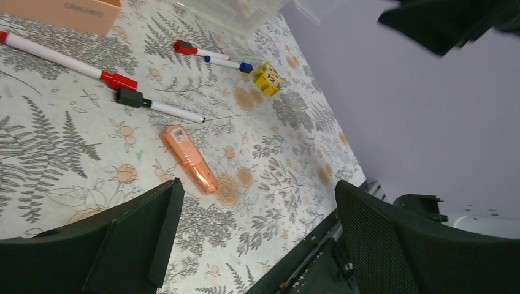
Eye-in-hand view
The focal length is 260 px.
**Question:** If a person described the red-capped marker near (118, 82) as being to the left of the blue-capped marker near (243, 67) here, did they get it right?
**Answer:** Yes.

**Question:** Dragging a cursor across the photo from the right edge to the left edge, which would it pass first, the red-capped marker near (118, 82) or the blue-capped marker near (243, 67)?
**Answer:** The blue-capped marker.

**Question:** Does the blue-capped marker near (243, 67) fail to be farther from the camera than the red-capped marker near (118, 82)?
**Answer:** No.

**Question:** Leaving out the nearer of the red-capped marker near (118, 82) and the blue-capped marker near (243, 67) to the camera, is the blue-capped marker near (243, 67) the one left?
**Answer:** Yes.

